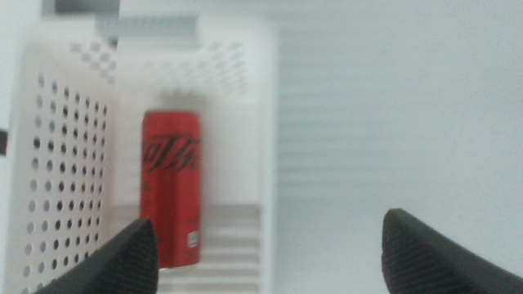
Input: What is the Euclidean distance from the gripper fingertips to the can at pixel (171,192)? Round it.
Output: About 8 inches straight-line.
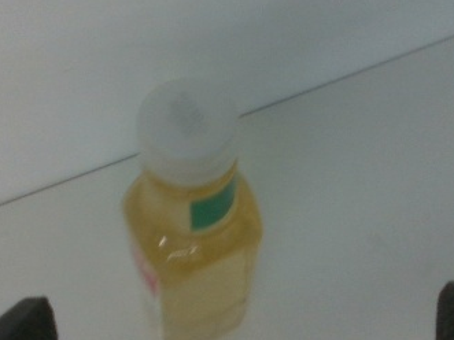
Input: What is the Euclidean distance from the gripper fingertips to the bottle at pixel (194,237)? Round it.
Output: About 7 inches straight-line.
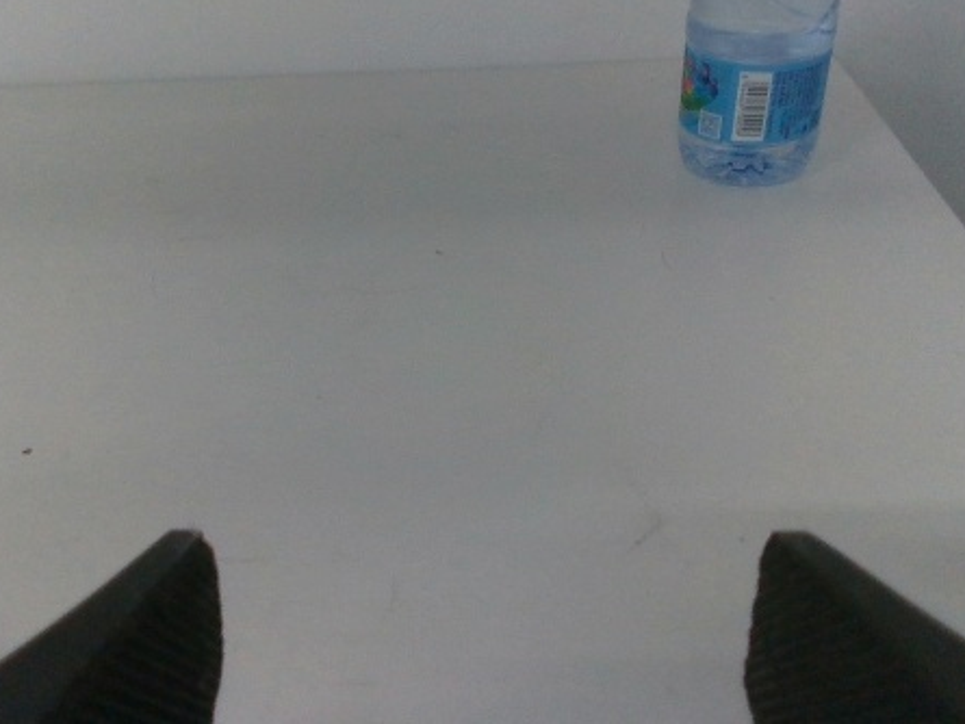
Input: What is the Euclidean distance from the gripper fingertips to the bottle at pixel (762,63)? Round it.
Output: About 15 inches straight-line.
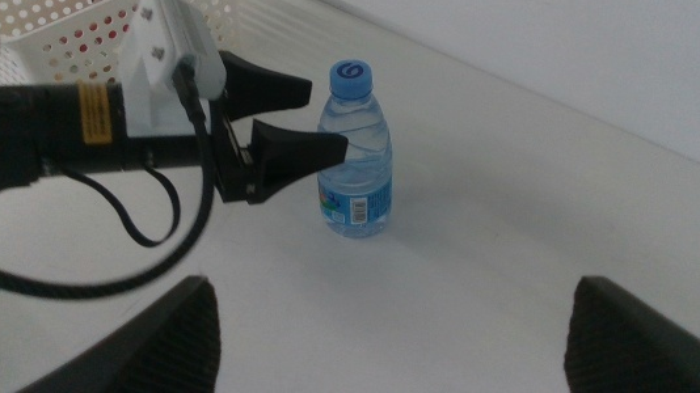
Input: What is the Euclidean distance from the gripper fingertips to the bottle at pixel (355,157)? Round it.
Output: About 13 inches straight-line.
